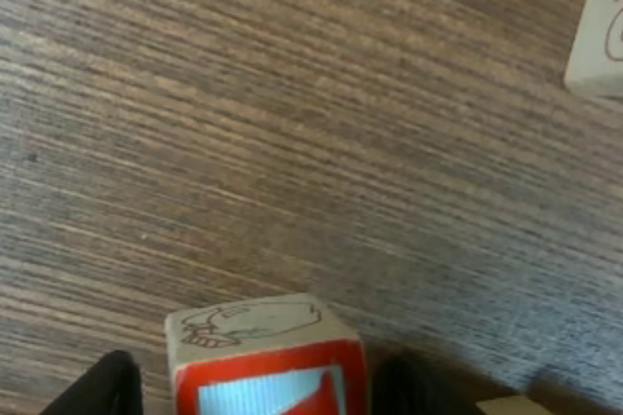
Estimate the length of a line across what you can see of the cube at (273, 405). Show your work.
True span: about 2.8 cm
Edges: (177, 414), (367, 397)
Apparent span = sqrt((367 - 177)^2 + (414 - 397)^2) = 191 px
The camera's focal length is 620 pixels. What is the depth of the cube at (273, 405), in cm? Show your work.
Depth = focal length * true span / apparent span = 620 * 2.8 / 191 = 9.1 cm
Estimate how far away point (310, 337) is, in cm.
9.6
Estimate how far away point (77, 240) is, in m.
0.12
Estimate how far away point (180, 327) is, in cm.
11.1
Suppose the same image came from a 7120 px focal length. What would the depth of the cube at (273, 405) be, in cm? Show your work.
Depth = focal length * true span / apparent span = 7120 * 2.8 / 191 = 104.4 cm
